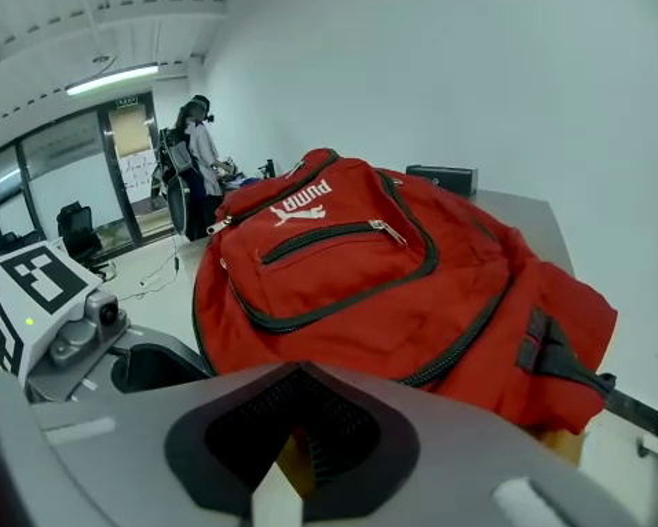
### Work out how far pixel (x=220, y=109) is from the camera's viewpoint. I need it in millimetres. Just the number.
2181

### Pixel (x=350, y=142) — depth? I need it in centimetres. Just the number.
111.7

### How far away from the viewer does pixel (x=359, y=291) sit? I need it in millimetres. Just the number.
176

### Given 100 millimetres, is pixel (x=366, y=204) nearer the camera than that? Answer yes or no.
No.

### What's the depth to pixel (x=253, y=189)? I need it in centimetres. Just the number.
29.7

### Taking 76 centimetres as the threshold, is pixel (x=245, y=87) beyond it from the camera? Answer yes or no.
Yes.

